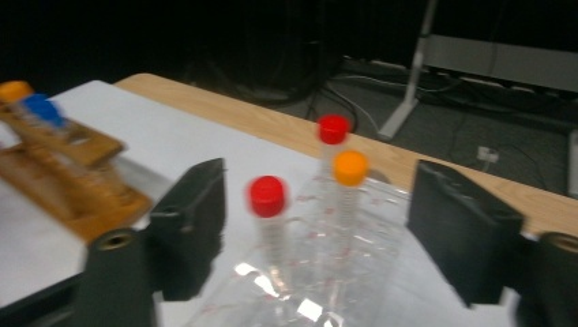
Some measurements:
Q: From this view, does the orange cap at 349,162 appear wider than 0.04 m? Yes or no?
A: no
Q: Is the red cap at 334,124 less than 0.04 m wide from edge to edge? Yes or no?
A: yes
